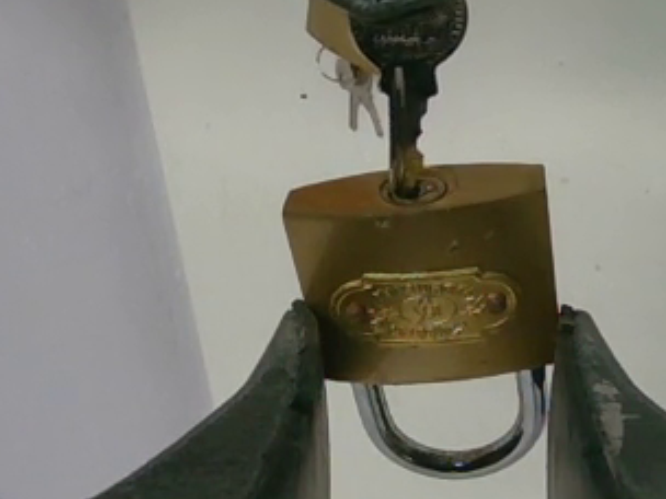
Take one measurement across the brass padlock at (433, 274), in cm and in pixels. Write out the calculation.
True size ~ 3.5 cm
Edge pixels: (301, 287), (552, 263)
Apparent size = sqrt((552 - 301)**2 + (287 - 263)**2) = 252 px
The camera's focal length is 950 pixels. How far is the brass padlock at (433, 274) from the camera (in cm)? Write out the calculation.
Depth = focal length * true size / apparent size = 950 * 3.5 / 252 = 13.2 cm
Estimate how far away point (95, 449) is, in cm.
74.8
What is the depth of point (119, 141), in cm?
75.5
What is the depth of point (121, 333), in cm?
76.0
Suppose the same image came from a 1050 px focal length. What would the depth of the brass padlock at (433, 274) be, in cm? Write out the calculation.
Depth = focal length * true size / apparent size = 1050 * 3.5 / 252 = 14.6 cm
